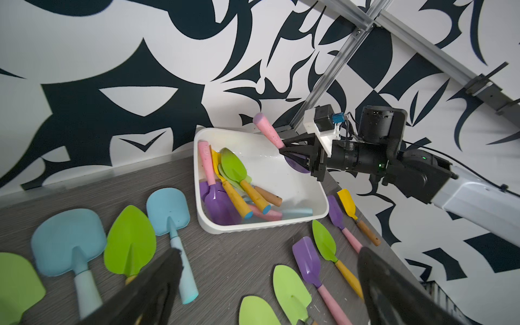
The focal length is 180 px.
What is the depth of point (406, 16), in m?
0.516
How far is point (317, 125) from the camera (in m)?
0.305
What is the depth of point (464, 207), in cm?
27.3
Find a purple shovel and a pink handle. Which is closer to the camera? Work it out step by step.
Purple shovel: pixel (304, 251), depth: about 44.4 cm
Pink handle: pixel (260, 121), depth: about 34.4 cm
Comparison: 34.4 < 44.4
Closer to the camera: pink handle
